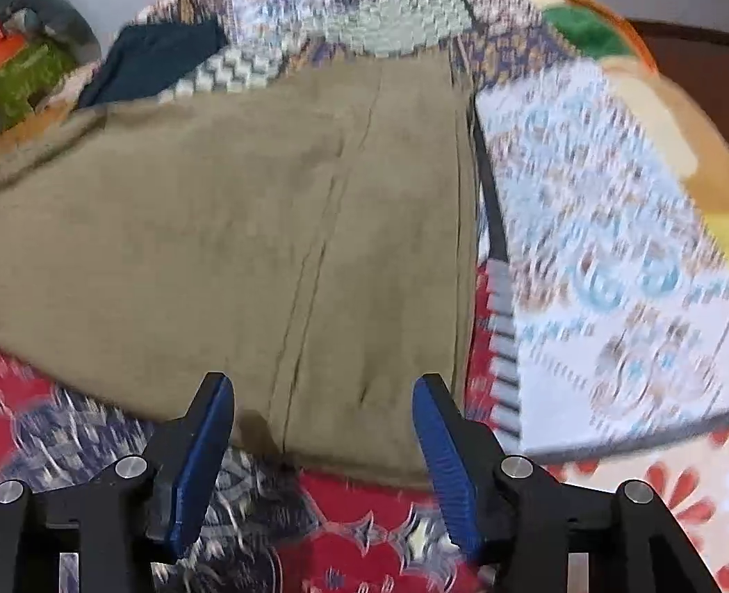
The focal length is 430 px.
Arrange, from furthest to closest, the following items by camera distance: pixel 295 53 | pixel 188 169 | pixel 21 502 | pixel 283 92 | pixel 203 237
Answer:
pixel 295 53 > pixel 283 92 > pixel 188 169 > pixel 203 237 > pixel 21 502

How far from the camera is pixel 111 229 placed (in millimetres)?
181

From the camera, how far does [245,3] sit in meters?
0.601

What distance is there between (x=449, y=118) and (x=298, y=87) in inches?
4.98

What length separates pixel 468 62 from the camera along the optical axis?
34.6 centimetres

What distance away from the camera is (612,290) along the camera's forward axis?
153 millimetres

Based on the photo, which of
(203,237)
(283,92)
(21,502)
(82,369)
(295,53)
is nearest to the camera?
(21,502)

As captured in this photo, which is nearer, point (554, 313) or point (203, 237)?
point (554, 313)

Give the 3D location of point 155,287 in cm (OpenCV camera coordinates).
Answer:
(-8.9, -0.3, 16.9)

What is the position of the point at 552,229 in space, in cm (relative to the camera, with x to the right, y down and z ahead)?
(9.1, -3.1, 19.0)

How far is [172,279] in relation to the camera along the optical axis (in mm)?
173

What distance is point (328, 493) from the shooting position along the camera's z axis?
0.134m

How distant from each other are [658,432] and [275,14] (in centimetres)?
72.6

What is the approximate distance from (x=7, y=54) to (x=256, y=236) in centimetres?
167.2

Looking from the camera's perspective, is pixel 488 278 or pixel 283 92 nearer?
pixel 488 278

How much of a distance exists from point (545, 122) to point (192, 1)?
73.4 centimetres

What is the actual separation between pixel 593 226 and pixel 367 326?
0.115 metres

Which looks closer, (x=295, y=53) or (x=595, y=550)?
(x=595, y=550)

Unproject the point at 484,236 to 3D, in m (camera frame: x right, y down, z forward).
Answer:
(0.061, -0.030, 0.210)

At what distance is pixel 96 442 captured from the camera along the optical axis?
12.5 centimetres

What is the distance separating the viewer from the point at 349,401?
0.155 metres

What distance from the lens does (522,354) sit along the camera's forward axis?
0.158 meters

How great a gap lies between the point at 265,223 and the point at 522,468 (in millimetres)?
161
